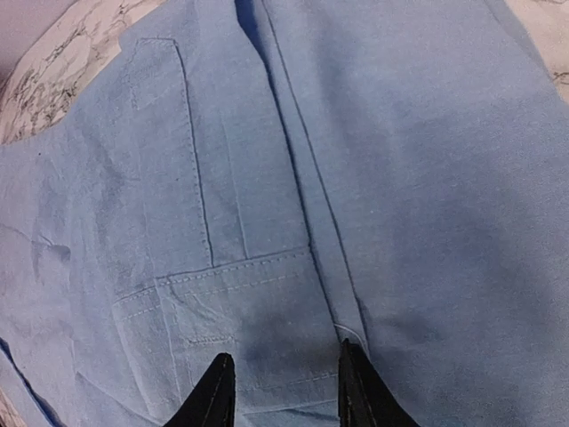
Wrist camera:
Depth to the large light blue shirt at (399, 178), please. 9.4 cm.
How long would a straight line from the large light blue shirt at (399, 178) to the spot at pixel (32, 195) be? 27.3 cm.
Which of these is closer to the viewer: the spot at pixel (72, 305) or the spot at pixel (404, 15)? The spot at pixel (404, 15).
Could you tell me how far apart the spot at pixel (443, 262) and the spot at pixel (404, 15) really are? 9.3 cm.
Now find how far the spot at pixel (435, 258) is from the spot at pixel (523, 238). 3.1 cm.
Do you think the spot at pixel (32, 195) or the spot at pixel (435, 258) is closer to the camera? The spot at pixel (435, 258).
